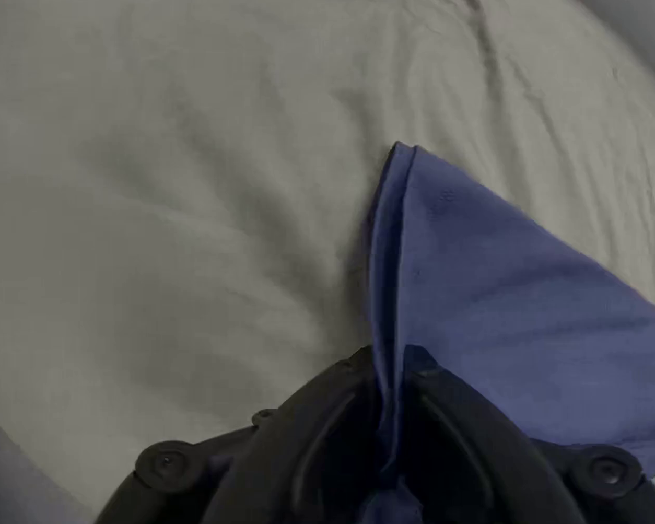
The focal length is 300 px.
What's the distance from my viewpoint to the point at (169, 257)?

11.8 cm

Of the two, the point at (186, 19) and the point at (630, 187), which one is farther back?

the point at (630, 187)

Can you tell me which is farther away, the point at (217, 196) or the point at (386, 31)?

the point at (386, 31)

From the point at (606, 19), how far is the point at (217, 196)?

89.8 cm

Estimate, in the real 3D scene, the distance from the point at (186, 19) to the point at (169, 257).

15.1 cm

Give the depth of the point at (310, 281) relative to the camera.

12.2 cm

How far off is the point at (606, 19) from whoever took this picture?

30.3 cm

